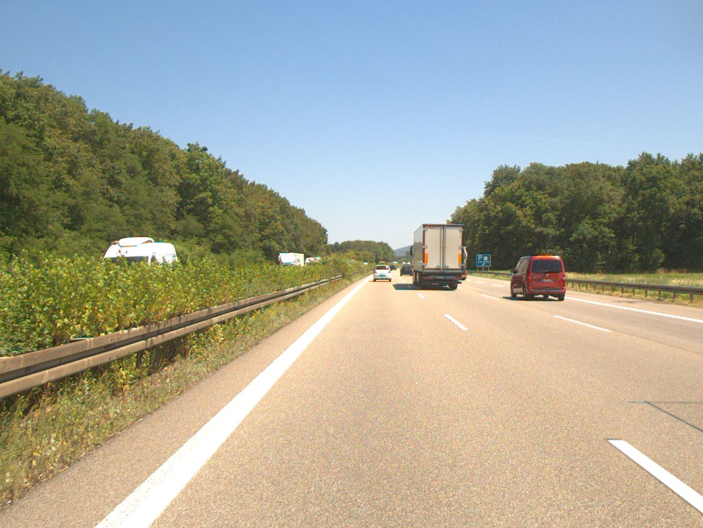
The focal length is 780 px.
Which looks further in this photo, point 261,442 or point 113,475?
point 261,442

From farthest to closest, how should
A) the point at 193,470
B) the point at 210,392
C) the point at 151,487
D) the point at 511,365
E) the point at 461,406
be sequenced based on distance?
the point at 511,365 → the point at 210,392 → the point at 461,406 → the point at 193,470 → the point at 151,487

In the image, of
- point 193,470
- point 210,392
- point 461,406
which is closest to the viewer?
point 193,470

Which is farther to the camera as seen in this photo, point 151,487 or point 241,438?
point 241,438

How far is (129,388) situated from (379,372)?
11.8 ft

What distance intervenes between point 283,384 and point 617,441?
15.0 ft

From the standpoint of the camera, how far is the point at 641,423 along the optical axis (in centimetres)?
745

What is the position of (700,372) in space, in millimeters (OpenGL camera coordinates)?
(5086, -1507, -11096)

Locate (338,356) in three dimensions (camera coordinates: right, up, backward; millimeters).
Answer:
(-204, -1455, -12986)

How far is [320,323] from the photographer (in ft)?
65.7

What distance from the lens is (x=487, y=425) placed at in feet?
24.3

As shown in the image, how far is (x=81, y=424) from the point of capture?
7175 millimetres

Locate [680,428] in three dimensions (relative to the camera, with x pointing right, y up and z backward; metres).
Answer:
(3.15, -1.50, -7.30)

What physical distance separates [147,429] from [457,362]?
241 inches

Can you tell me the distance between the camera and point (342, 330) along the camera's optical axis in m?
18.3

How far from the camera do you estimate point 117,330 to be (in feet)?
29.9

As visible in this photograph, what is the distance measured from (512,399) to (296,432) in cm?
286

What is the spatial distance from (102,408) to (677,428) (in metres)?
5.25

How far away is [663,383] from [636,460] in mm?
4373

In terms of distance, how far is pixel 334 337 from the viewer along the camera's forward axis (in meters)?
16.3

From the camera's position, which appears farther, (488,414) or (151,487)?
(488,414)

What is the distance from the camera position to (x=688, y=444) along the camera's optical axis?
663 cm

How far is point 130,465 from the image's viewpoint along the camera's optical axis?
19.7 ft
